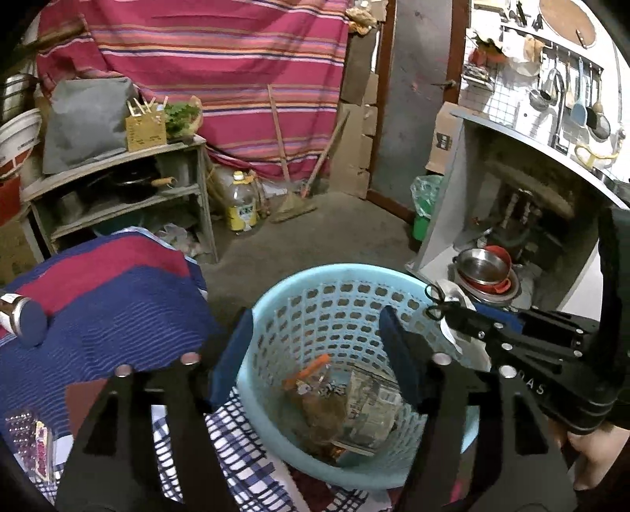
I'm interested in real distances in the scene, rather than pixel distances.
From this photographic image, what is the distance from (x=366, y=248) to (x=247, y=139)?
35.21 inches

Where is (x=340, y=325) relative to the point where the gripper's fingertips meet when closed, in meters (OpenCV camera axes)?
(0.037, 0.072, 0.205)

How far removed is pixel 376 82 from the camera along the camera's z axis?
131.0cm

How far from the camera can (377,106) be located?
138.3cm

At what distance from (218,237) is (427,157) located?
1.278 metres

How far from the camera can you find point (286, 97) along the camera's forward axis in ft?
4.065

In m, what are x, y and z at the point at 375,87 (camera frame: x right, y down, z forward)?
(0.408, -1.097, 1.332)

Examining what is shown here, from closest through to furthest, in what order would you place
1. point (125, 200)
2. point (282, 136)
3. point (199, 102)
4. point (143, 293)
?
1. point (143, 293)
2. point (125, 200)
3. point (199, 102)
4. point (282, 136)

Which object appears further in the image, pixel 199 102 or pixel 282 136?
pixel 282 136

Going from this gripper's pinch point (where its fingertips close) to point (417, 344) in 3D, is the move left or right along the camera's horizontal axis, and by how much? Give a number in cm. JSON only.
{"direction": "right", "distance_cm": 4.1}

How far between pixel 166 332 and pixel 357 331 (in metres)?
0.256

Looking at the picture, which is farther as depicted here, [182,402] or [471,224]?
[471,224]

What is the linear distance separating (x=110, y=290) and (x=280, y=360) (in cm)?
23.6

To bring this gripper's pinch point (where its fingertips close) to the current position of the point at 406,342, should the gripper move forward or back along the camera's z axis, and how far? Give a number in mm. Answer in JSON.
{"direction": "back", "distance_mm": 43}

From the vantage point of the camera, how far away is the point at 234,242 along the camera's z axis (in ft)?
3.878

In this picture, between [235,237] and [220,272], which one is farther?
[235,237]

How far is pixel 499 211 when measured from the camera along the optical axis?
98.1 centimetres

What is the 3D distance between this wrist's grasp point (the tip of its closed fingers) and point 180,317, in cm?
16.7

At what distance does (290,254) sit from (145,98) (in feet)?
3.456

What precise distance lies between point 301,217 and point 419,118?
95.9 centimetres

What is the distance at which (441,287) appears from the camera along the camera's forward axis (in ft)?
0.569

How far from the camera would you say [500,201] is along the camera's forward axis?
3.185 feet

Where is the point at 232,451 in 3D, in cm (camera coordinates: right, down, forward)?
(-5.6, 13.6, 11.6)

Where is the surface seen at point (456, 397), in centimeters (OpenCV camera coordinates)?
(4.2, 4.4, 5.4)

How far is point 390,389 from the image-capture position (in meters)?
0.300

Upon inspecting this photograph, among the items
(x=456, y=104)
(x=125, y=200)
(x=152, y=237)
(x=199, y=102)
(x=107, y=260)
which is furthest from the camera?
(x=456, y=104)

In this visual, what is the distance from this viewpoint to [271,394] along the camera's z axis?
263 mm
